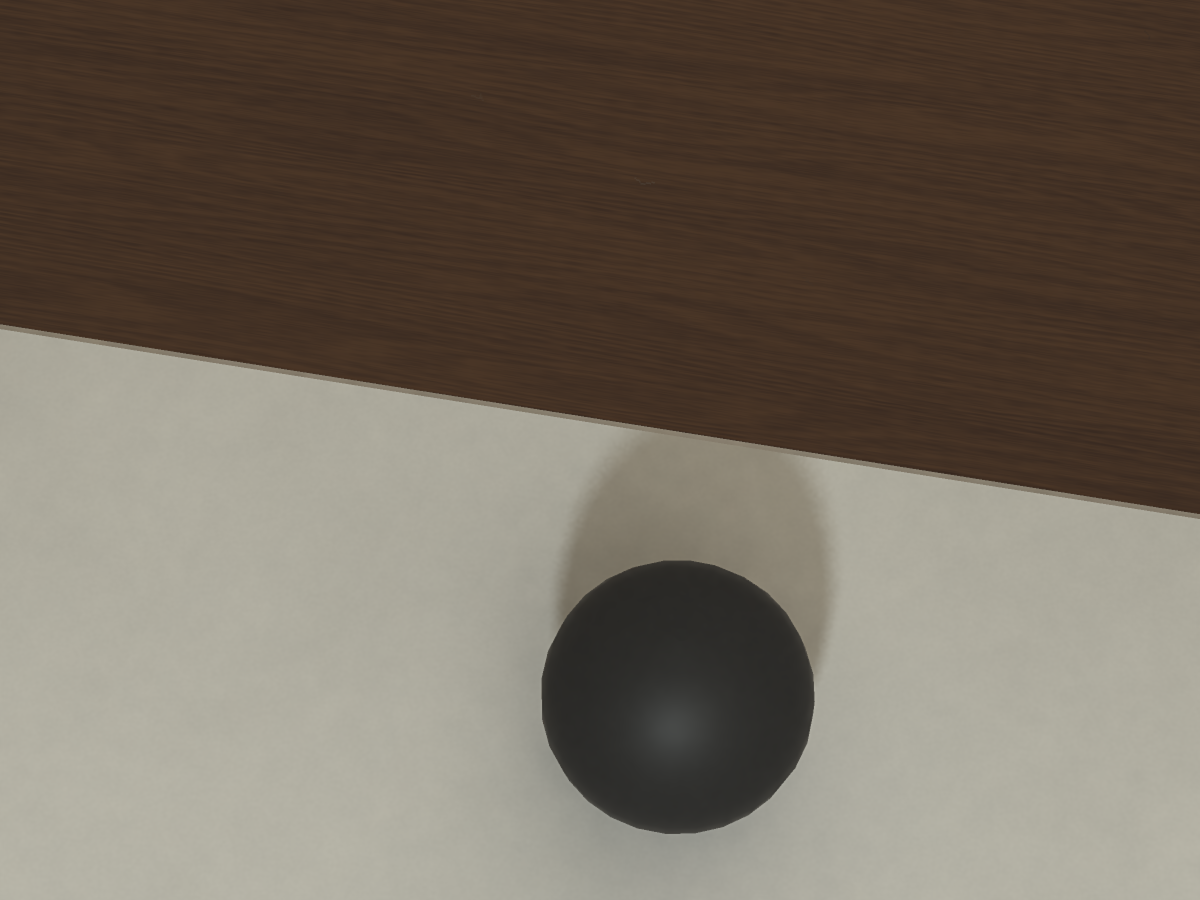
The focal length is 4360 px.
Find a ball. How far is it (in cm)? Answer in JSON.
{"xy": [677, 697], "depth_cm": 61.4}
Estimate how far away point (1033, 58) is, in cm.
154.6
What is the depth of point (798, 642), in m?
0.63
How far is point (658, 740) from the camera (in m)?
0.61
